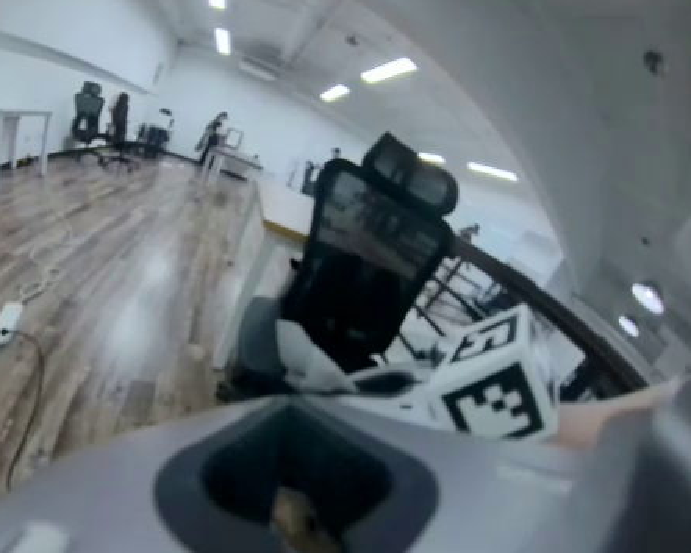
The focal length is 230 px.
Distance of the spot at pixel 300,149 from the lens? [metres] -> ~5.393 m
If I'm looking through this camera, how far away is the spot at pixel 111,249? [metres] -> ~1.065 m
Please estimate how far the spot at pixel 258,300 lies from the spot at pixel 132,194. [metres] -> ~2.680 m
